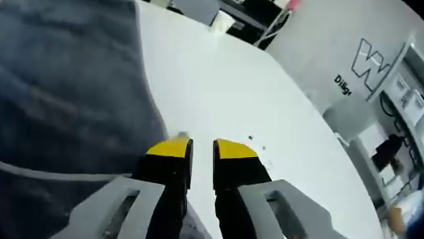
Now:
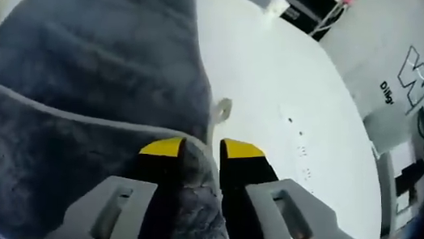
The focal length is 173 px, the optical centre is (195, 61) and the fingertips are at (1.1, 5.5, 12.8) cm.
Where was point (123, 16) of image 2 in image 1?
[67, 52]
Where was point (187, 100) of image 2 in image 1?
[141, 141]
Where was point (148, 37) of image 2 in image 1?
[93, 76]
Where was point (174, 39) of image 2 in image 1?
[120, 74]
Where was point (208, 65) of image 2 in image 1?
[157, 98]
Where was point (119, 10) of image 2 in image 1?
[63, 46]
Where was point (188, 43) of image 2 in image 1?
[135, 77]
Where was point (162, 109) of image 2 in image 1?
[118, 154]
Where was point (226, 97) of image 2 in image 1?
[182, 130]
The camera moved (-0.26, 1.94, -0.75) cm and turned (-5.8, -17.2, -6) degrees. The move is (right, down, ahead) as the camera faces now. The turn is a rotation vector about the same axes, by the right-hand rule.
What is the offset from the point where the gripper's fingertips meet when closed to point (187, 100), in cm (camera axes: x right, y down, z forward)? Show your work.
Match in image 1: (141, 141)
Lens distortion: too large to triangulate
Depth by eye ≈ 19.2 cm
Right of the camera ≈ -1.0 cm
Down from the camera ≈ 4.5 cm
Offset = (right, down, depth) − fingertips = (-1.0, 4.5, 19.2) − (1.1, 5.5, 12.8) = (-2.1, -1.0, 6.4) cm
Would closing now pinch that exact spot? no
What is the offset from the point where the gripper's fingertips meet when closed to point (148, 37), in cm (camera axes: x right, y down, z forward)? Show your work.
Match in image 1: (93, 76)
Lens distortion: noticeable, but triangulation still works here
Without the rotation = (93, 76) rotated by (5.8, 17.2, 6) degrees = (154, 51)
Disparity in y = 51 − 37 = 14 px
Pixels from centre = 51 − 61 = -10 px
Depth = (focal length × move down − pixels from centre × move ahead) ÷ disparity = (173 × 1.94 − (-10) × (-0.75)) ÷ 14 = (335.62 − 7.5) ÷ 14 = 328.12 ÷ 14 = 23.4 cm
Right of the camera ≈ -6.6 cm
Down from the camera ≈ -3.3 cm
Offset = (right, down, depth) − fingertips = (-6.6, -3.3, 23.4) − (1.1, 5.5, 12.8) = (-7.7, -8.8, 10.6) cm
Would closing now pinch that exact spot? no
